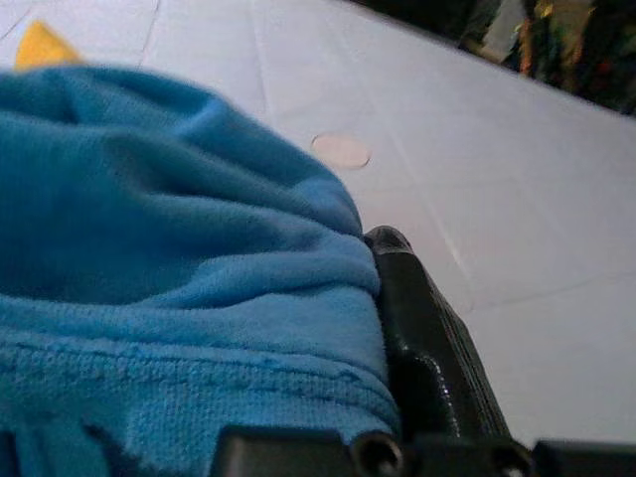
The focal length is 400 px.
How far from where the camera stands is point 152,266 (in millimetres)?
76

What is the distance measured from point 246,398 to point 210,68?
36.7cm

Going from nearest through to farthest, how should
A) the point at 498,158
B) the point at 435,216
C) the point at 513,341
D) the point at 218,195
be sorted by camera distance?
the point at 218,195 < the point at 513,341 < the point at 435,216 < the point at 498,158

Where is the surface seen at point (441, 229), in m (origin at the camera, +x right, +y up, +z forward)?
(0.086, 0.004, 0.278)

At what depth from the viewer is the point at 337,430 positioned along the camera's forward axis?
6.0cm

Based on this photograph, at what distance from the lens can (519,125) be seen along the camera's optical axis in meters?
0.440

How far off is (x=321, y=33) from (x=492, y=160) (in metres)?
0.281

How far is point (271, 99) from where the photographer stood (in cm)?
35.1

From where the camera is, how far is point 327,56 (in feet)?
1.492

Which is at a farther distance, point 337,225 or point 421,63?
point 421,63

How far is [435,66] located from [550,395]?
431 millimetres

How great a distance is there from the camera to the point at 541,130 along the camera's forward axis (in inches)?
17.47

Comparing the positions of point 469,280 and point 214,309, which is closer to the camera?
point 214,309

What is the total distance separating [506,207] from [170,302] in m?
0.305

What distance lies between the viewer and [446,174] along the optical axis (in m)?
0.330

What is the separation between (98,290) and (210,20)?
46.4 centimetres

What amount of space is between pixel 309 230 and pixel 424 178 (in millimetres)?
251

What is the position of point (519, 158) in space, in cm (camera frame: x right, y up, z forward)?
(19.3, 7.3, 38.2)

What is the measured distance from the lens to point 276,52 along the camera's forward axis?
431mm

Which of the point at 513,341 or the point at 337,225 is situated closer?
the point at 337,225

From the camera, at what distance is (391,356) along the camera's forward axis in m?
0.064

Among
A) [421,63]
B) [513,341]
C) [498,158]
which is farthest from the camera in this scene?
[421,63]

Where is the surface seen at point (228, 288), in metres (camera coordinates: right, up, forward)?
(-0.015, -0.009, 0.070)
